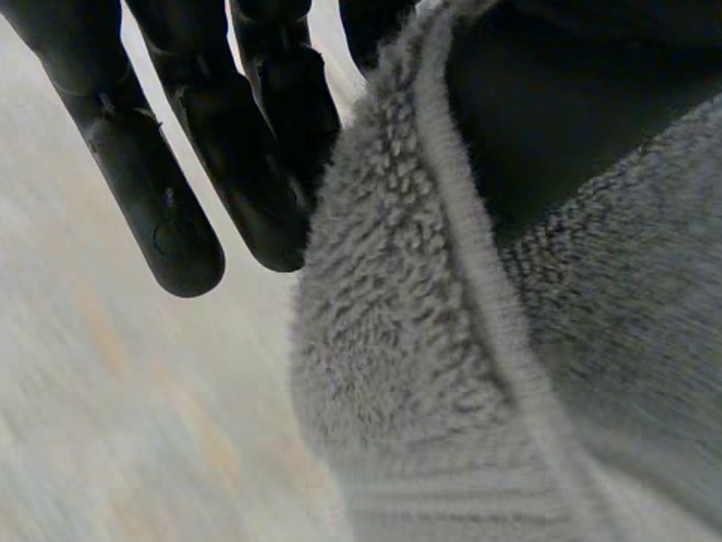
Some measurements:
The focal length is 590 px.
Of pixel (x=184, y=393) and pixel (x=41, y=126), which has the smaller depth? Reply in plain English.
Pixel (x=184, y=393) is nearer the lens.

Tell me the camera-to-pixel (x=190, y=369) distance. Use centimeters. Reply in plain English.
The camera is 55.8 cm from pixel (x=190, y=369).

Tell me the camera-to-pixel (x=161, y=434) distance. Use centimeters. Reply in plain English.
It's 53.8 cm away.

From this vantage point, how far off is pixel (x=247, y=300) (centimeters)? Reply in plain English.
That's 58.1 cm.

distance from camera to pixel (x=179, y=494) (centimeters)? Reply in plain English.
52.2 cm.

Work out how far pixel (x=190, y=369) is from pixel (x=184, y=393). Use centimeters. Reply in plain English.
Approximately 2.3 cm.

